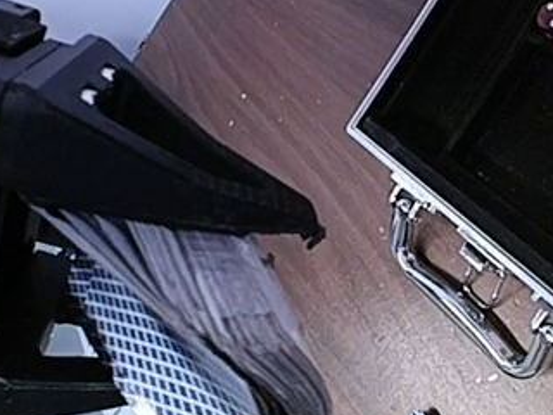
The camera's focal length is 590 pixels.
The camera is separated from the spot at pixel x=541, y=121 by 0.253 metres.
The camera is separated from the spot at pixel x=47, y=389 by 0.136 metres.
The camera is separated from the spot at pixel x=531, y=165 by 0.253 metres.
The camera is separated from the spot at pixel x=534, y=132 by 0.256 metres.
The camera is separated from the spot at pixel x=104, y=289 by 0.141 metres.
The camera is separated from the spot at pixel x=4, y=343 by 0.142 metres.
